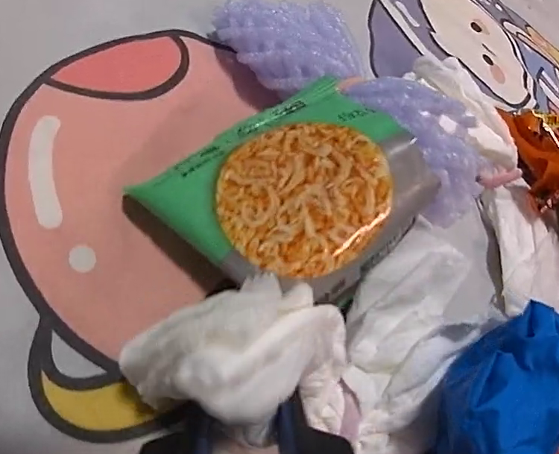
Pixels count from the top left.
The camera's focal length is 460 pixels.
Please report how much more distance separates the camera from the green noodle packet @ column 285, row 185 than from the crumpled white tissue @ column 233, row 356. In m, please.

0.027 m

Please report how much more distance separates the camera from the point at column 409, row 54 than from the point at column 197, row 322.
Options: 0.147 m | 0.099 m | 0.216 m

0.147 m

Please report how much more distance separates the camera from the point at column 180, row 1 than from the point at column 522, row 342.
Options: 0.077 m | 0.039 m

0.077 m

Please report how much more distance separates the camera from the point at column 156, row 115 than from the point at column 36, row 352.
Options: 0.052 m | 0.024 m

0.052 m

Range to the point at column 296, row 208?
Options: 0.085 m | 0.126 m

0.126 m

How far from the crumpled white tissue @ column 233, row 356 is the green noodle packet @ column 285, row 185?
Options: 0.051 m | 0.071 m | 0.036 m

0.051 m

